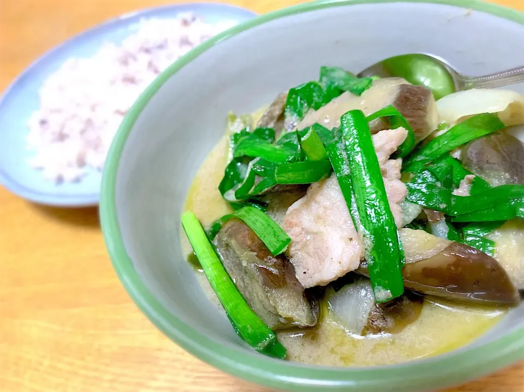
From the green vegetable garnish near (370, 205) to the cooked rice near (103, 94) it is 187 millimeters.
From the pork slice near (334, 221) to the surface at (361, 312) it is 26 millimeters.
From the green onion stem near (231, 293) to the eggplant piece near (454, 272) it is 59 millimeters.
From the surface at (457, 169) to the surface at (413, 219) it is 21 millimeters.
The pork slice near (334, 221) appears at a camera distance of 158 millimeters.
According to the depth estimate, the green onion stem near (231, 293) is 167 millimeters from the camera.
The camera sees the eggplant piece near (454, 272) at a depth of 148 millimeters.
